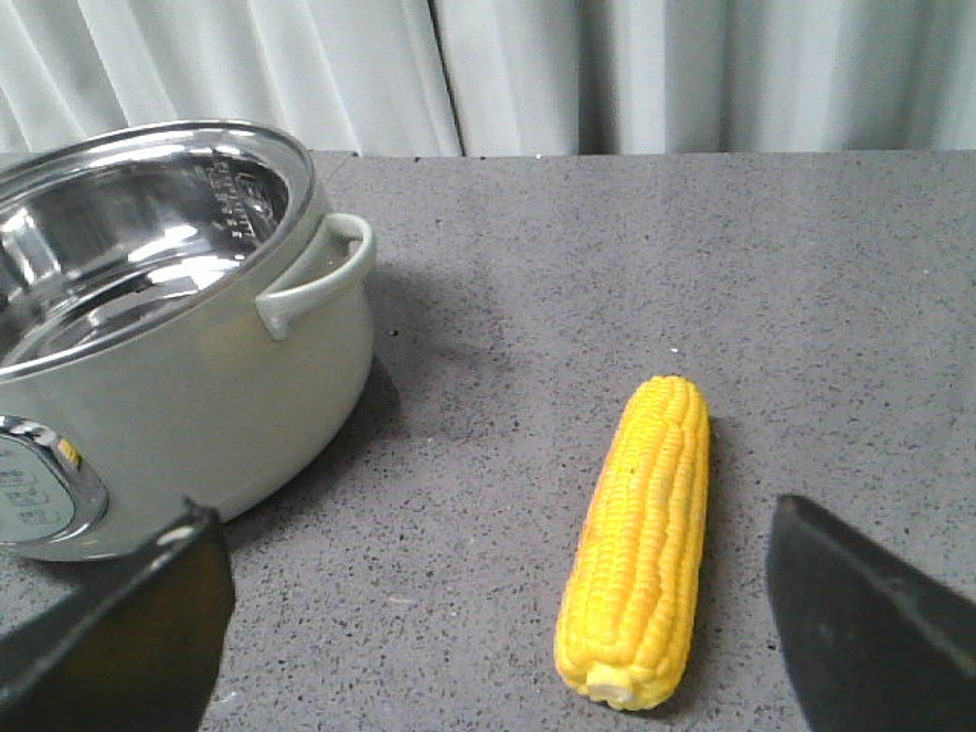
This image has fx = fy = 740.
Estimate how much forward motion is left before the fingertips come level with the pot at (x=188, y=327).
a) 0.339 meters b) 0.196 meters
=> b
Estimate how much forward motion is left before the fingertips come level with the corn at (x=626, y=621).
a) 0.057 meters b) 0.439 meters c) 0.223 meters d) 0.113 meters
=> d
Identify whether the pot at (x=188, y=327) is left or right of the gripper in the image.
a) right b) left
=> b
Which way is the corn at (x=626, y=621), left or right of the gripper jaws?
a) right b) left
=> a
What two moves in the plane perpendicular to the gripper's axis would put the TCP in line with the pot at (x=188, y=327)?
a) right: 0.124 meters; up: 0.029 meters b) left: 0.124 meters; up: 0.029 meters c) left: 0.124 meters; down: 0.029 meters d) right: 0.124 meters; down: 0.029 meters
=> c
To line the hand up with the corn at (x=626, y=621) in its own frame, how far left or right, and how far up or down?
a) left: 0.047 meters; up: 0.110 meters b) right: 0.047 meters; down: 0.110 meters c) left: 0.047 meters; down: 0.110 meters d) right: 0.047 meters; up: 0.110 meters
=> b
